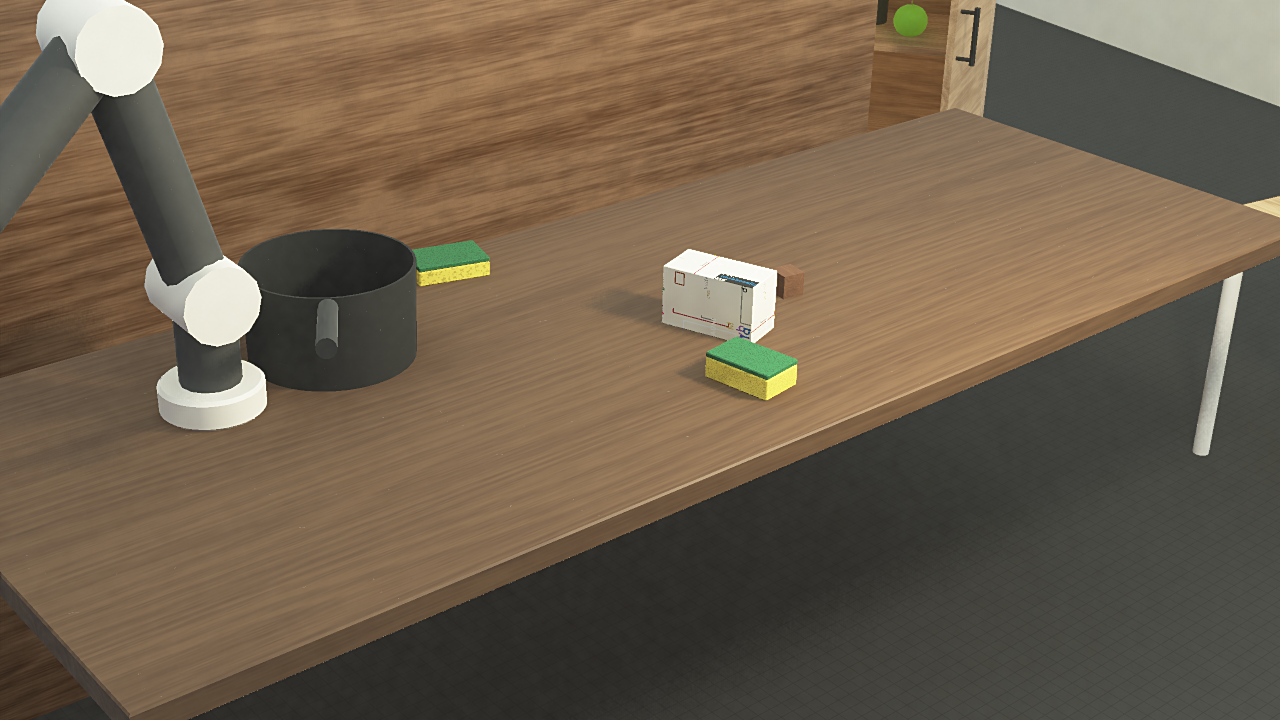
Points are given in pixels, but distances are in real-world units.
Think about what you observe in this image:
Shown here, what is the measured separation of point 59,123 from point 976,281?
1.174 m

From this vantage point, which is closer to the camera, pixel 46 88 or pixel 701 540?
pixel 46 88

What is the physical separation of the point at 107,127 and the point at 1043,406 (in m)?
2.057

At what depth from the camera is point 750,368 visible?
1980mm

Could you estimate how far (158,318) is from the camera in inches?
91.54

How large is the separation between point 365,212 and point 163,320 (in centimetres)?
32.3

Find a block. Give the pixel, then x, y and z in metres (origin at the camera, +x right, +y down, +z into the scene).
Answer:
(789,281), at (0.187, -0.098, 2.222)

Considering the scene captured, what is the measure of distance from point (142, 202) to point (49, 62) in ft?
0.585

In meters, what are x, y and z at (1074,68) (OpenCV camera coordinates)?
(1.284, -0.861, 5.247)

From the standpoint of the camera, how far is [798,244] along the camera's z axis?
2389 millimetres

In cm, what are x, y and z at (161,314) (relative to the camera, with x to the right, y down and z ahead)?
(-62.7, -6.0, 232.6)

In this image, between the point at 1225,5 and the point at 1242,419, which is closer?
the point at 1242,419

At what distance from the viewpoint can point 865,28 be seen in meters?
3.017

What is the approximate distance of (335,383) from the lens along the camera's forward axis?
197.4 centimetres

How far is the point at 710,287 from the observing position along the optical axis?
82.72 inches

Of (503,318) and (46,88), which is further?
(503,318)

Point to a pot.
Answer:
[359,318]

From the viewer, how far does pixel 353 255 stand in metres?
2.112

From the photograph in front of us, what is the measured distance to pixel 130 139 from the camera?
173.0 cm
